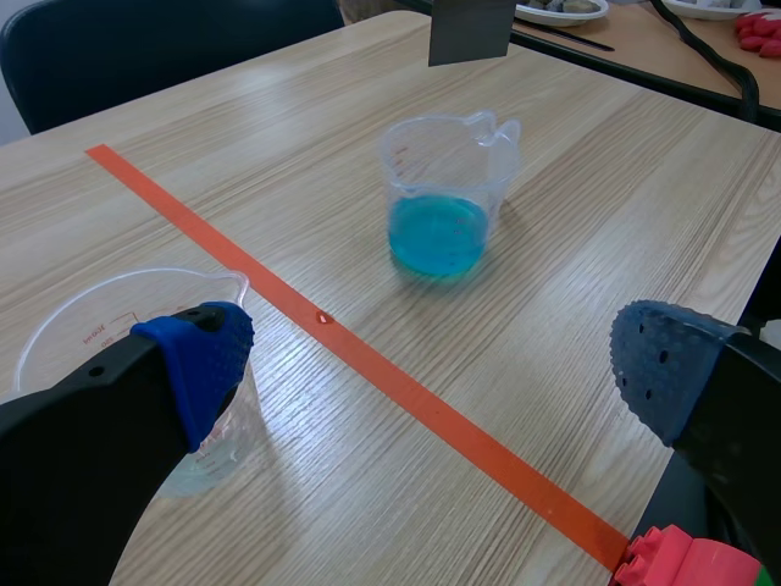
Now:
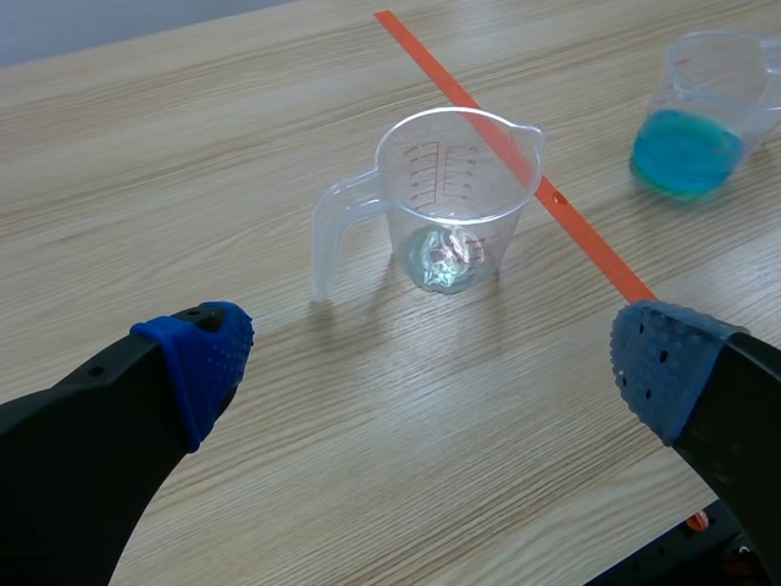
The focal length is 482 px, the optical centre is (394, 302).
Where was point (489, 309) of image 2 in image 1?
[263, 491]
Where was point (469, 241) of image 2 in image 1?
hidden
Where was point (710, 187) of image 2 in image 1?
[472, 262]
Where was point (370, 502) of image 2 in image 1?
out of view
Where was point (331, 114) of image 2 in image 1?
[32, 285]
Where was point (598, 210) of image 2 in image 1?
[368, 319]
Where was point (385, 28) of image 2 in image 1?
[99, 165]
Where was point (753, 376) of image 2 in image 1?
on the gripper
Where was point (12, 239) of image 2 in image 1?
out of view
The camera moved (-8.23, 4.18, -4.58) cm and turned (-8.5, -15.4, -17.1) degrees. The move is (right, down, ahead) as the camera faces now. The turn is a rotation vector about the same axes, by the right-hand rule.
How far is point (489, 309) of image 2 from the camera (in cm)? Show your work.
In image 1: (263, 491)
Lens distortion: small
Corrected for the turn = (263, 491) rotated by (8.5, 15.4, 17.1) degrees = (361, 383)
Parallax in x = 361 − 489 = -128 px
Pixels from centre = 361 − 394 = -33 px
Depth = (focal length × move right − pixels from centre × move ahead) ÷ parallax = (482 × (-8.23) − (-33) × (-4.58)) ÷ (-128) = (-3966.86 − 151.14) ÷ (-128) = -4118 ÷ (-128) = 32.2 cm
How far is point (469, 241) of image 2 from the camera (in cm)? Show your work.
In image 1: hidden, so can't triangulate
Estimated depth ≈ 26.2 cm
